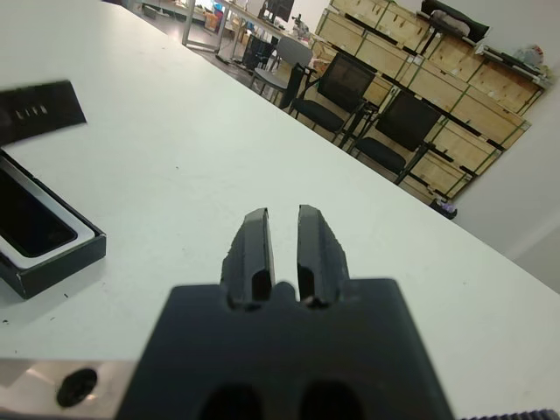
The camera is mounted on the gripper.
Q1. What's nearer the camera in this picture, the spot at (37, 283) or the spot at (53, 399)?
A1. The spot at (53, 399)

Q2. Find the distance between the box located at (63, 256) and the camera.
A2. Approx. 15 cm

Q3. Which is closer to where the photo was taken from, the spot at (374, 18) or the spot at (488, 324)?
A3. The spot at (488, 324)

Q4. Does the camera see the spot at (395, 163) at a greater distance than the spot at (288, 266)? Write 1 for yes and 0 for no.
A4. 1

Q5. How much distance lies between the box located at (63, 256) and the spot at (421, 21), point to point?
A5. Approx. 346 cm

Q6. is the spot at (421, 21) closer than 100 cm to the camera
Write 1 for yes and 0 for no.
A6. 0

